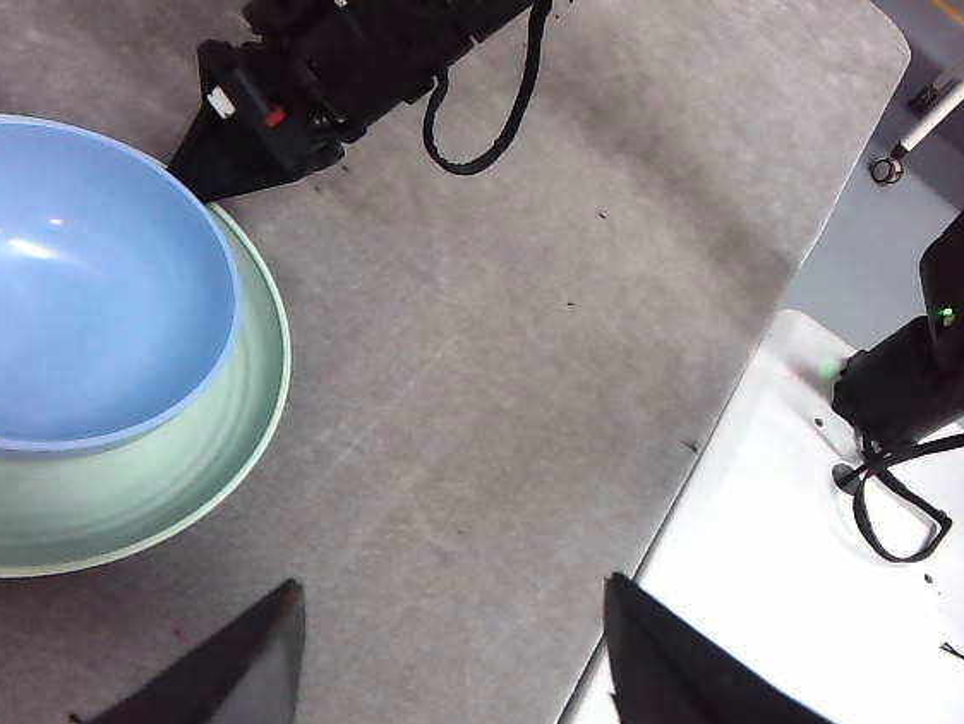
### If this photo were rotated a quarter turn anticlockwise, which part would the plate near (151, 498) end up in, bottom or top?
bottom

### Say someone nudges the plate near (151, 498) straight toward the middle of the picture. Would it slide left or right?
right

